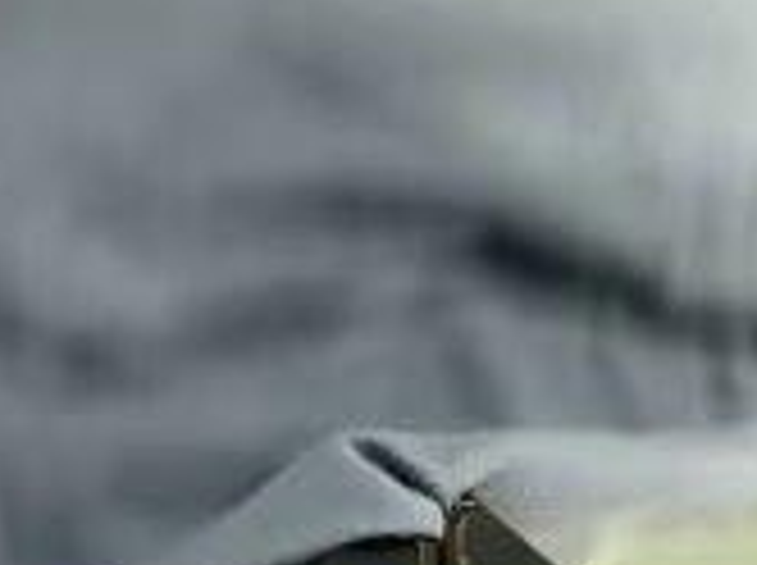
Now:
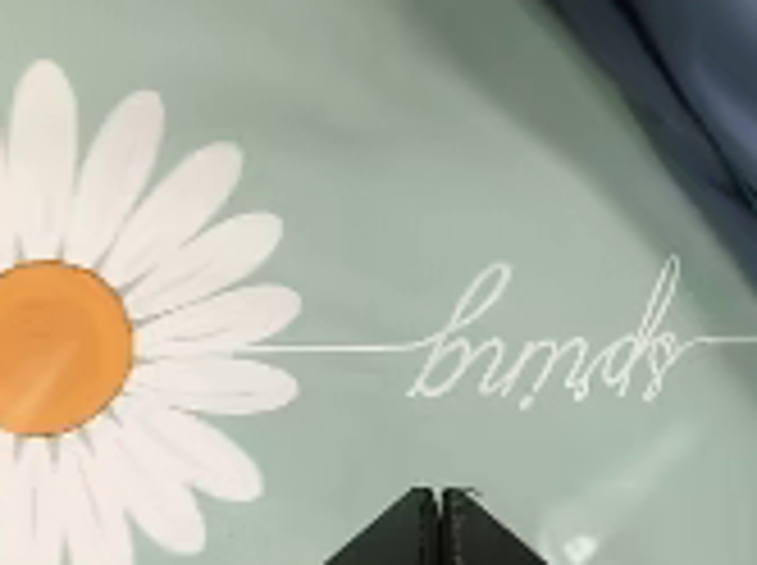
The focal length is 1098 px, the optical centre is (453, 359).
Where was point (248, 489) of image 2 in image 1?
out of view
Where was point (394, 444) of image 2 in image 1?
out of view
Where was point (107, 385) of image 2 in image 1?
out of view
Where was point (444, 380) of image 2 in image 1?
out of view
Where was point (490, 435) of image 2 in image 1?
out of view
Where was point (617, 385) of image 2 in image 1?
out of view
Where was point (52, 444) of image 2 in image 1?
out of view
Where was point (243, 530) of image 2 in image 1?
out of view
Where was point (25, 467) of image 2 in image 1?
out of view
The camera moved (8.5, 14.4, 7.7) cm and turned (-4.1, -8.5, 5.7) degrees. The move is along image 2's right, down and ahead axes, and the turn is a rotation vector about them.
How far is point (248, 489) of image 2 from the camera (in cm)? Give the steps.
Same point in image 1: out of view, so can't triangulate
Depth: about 26.9 cm
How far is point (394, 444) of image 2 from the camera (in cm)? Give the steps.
Same point in image 1: out of view, so can't triangulate
Depth: about 29.1 cm
